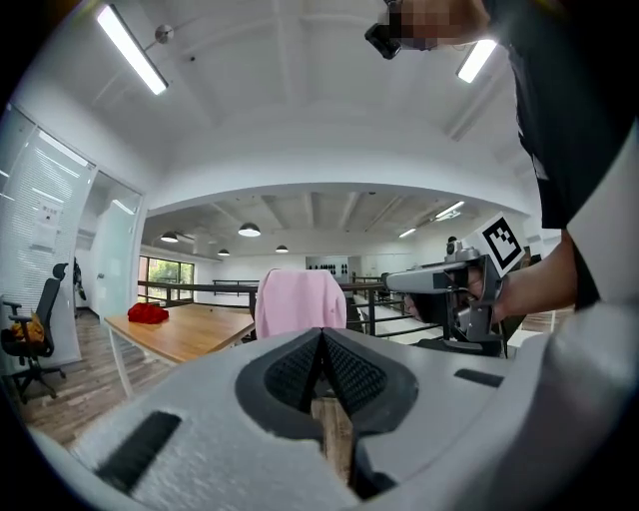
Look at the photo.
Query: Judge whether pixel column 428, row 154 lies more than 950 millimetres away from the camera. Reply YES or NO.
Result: YES
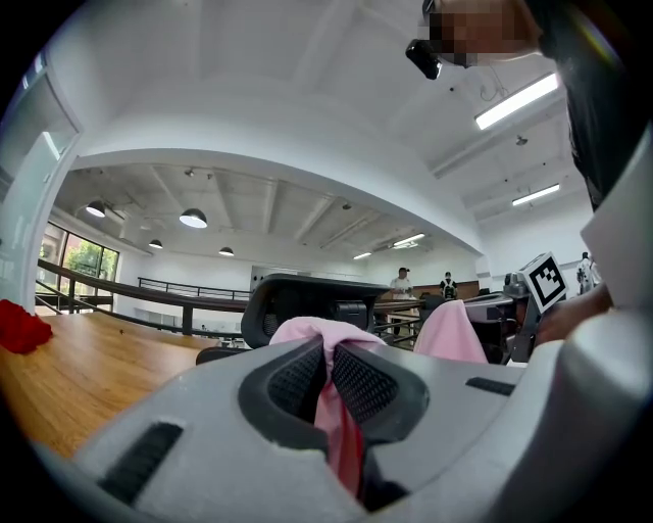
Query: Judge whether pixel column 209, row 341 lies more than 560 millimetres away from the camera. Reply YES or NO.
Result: YES
